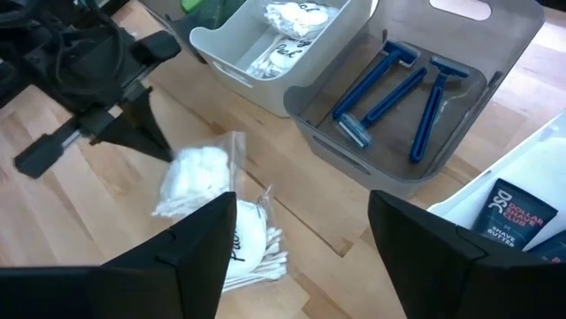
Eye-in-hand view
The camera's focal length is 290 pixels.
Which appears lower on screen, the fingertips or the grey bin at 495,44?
the fingertips
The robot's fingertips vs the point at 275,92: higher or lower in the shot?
lower
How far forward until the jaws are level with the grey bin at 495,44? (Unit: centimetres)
19.9 centimetres
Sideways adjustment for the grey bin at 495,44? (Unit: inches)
right 7.6 inches
